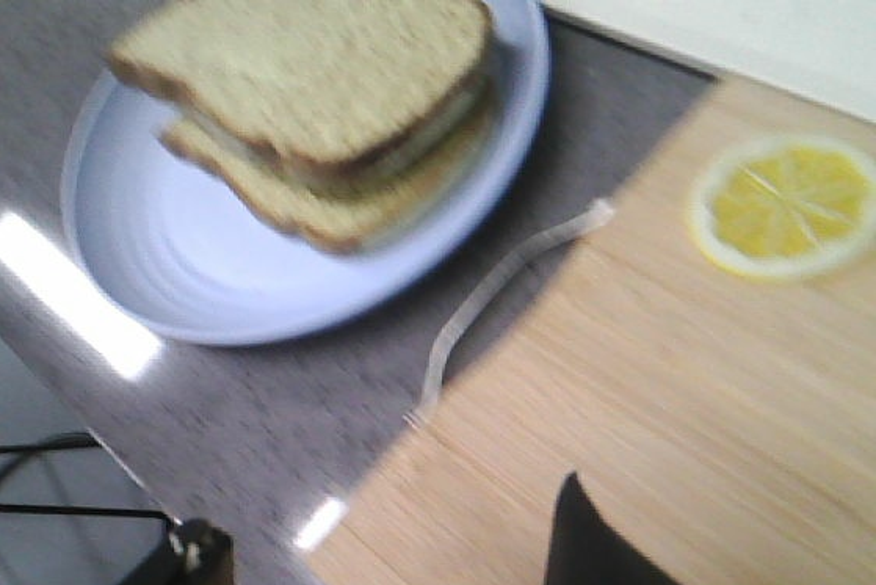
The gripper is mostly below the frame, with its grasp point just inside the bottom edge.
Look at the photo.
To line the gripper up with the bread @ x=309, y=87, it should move 3 cm left and 6 cm up.
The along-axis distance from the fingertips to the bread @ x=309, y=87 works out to 22 cm.
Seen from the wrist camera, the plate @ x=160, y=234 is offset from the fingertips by 11 cm left.
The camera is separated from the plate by 37 cm.
